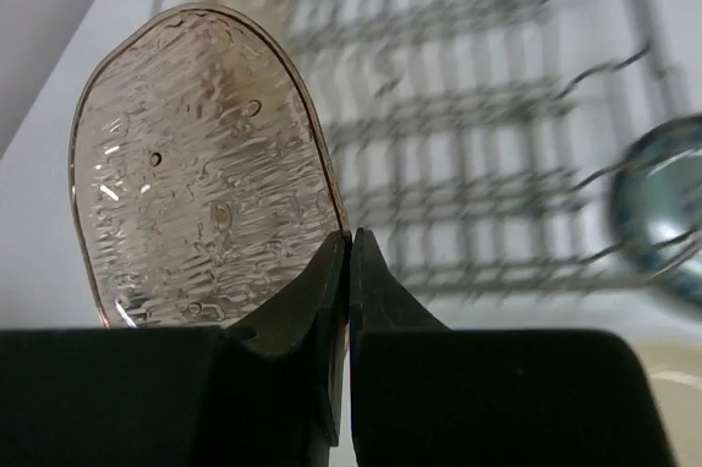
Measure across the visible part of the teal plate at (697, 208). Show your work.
Physical span ≈ 13.6 cm
Edge pixels: (683, 117), (683, 301)
Span in the image = 301 − 117 = 184 px
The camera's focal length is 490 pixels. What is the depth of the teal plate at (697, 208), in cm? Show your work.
Depth = focal length × physical span / span in the image = 490 × 13.6 / 184 = 36.2 cm
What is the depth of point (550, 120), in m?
0.401
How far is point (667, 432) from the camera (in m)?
0.309
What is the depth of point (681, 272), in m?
0.334
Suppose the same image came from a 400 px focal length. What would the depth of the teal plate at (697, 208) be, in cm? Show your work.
Depth = focal length × physical span / span in the image = 400 × 13.6 / 184 = 29.6 cm
